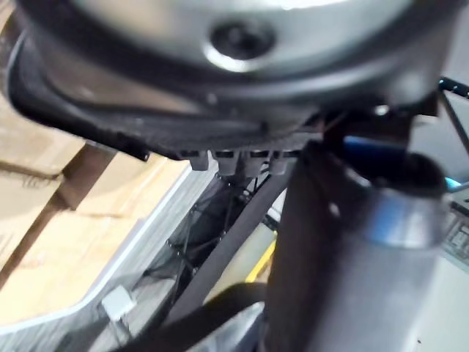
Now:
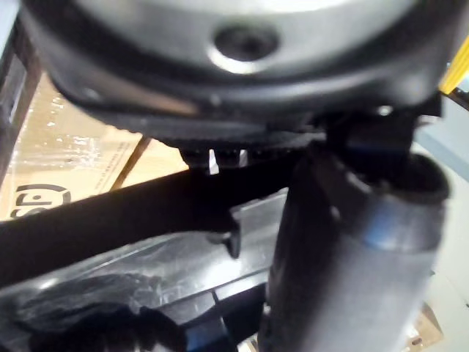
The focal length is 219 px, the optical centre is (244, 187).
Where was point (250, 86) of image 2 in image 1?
moved
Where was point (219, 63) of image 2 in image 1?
moved
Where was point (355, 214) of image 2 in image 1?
on the gripper
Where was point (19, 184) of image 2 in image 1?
out of view
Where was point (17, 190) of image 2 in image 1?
out of view
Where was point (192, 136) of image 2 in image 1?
on the gripper
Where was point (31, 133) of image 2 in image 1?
out of view
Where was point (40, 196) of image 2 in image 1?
out of view
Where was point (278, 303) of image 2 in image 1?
on the gripper
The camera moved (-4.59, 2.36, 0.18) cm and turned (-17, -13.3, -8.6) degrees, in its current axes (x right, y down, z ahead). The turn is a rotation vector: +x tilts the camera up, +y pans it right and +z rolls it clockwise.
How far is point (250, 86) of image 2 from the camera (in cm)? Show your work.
Match in image 1: it moved, so can't triangulate
Depth ~ 4.6 cm
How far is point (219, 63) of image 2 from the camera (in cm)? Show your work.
Match in image 1: it moved, so can't triangulate
Depth ~ 4.4 cm
